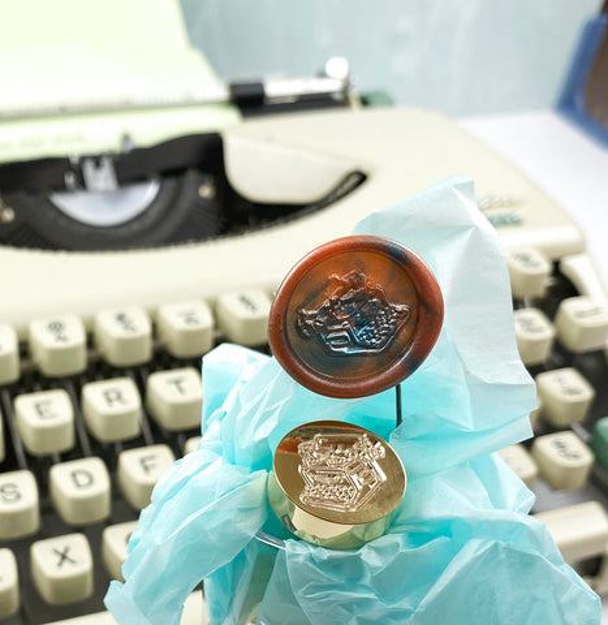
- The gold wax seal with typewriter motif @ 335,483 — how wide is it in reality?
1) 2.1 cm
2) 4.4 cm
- 1
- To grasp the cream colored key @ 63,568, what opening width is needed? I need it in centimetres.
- 1.5 cm
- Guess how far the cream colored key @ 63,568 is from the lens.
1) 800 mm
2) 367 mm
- 2
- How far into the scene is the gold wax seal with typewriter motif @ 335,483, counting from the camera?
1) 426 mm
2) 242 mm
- 2
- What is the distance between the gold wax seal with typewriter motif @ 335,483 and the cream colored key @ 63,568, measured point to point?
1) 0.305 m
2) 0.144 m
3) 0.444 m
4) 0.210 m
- 2
